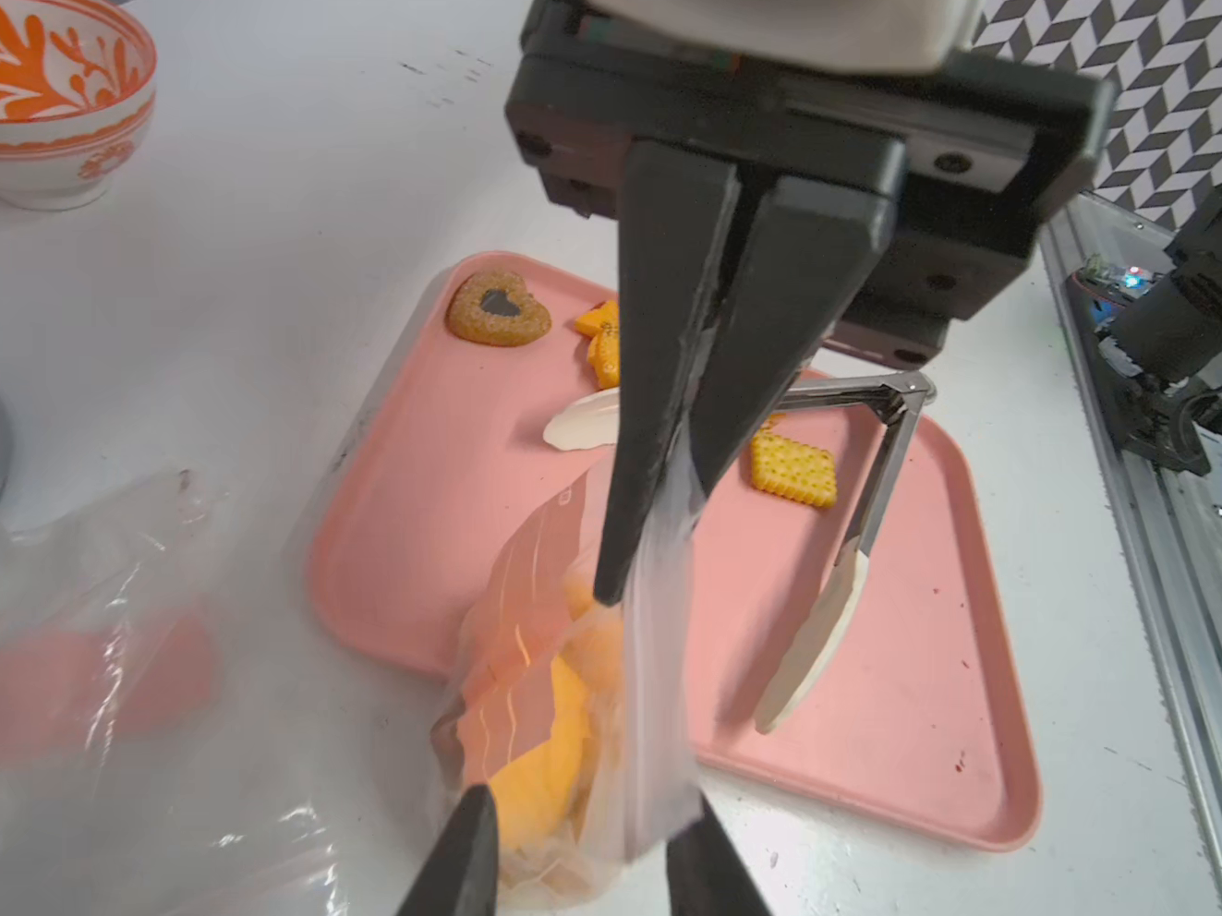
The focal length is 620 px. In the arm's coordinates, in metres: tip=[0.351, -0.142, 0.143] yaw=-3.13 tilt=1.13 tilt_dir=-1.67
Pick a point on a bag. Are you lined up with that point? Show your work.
Bag: pixel (53, 793)
Where the gripper would land, going straight down: (460, 867)
Gap right in the picture ≈ -0.123 m
Gap up in the picture ≈ 0.014 m
Picture right, in the arm's axes = (cos(yaw), sin(yaw)) = (cos(-3.13), sin(-3.13)) = (-1.000, -0.012)
Picture up, in the arm's axes = (-sin(yaw), cos(yaw)) = (0.012, -1.000)
Move = gap right × picture right + gap up × picture up = -0.123 × (-1.000, -0.012) + 0.014 × (0.012, -1.000) = (0.123, -0.013) m
Goal = tip + move = (0.351, -0.142) + (0.123, -0.013) = (0.474, -0.155) m
Length of the move = √(0.123² + (-0.013)²) = 0.124 m
Lined up (within 0.02 m)? 0.124 ≥ 0.02, so no
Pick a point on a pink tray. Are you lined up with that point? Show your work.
Pink tray: pixel (902, 740)
Where the gripper would land, going straight down: (460, 867)
Gap right in the picture ≈ 0.180 m
Gap up in the picture ≈ 0.044 m
Picture right, in the arm's axes = (cos(yaw), sin(yaw)) = (cos(-3.13), sin(-3.13)) = (-1.000, -0.012)
Picture up, in the arm's axes = (-sin(yaw), cos(yaw)) = (0.012, -1.000)
Move = gap right × picture right + gap up × picture up = 0.180 × (-1.000, -0.012) + 0.044 × (0.012, -1.000) = (-0.179, -0.046) m
Goal = tip + move = (0.351, -0.142) + (-0.179, -0.046) = (0.172, -0.188) m
Length of the move = √((-0.179)² + (-0.046)²) = 0.185 m
Lined up (within 0.02 m)? 0.185 ≥ 0.02, so no
